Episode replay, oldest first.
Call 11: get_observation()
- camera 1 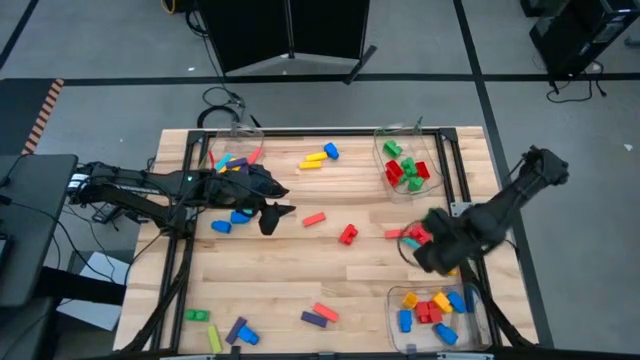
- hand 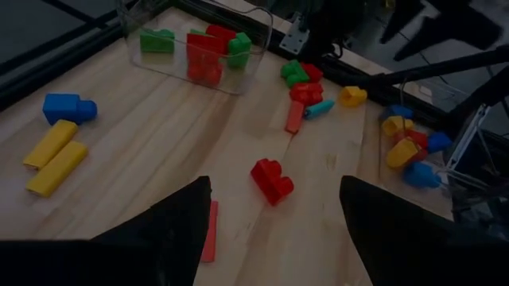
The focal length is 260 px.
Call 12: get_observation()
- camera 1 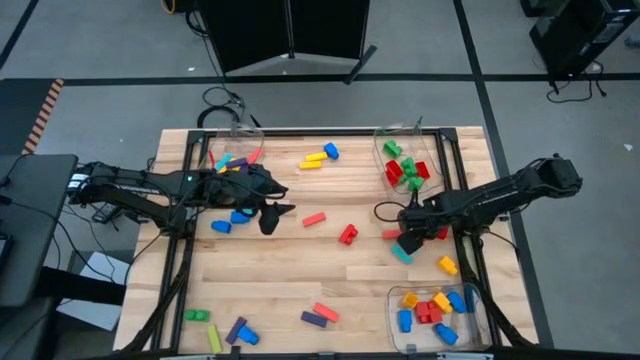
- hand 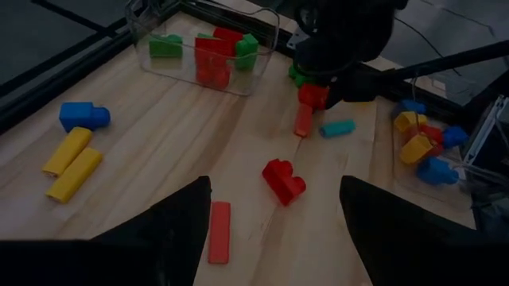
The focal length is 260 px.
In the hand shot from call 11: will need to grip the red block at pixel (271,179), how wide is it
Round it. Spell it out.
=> Four centimetres.
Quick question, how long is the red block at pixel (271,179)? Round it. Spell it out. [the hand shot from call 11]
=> Seven centimetres.
